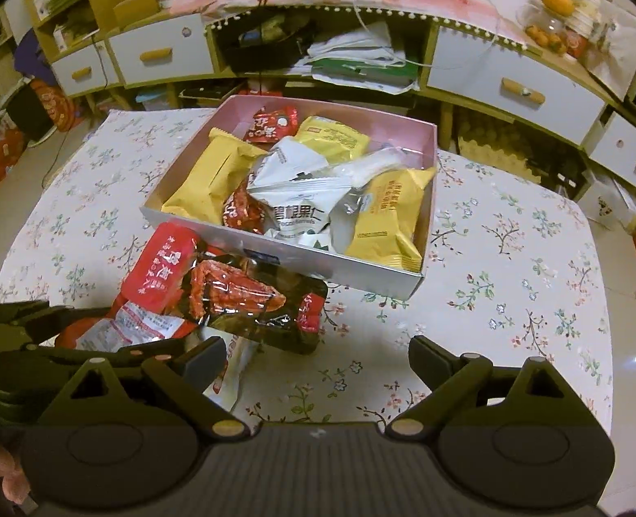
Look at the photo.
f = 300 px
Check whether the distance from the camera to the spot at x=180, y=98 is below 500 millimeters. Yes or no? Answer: No.
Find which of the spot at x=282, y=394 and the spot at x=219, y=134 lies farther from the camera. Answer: I think the spot at x=219, y=134.
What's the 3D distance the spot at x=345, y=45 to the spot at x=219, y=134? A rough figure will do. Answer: Estimated: 516 millimeters.
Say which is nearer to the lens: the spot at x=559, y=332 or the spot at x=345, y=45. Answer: Should be the spot at x=559, y=332.
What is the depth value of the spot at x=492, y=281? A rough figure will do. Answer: It's about 254 millimeters away.
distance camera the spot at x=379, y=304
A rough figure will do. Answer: Around 245 millimeters.
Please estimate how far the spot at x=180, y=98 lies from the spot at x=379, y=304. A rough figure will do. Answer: I get 976 millimeters.
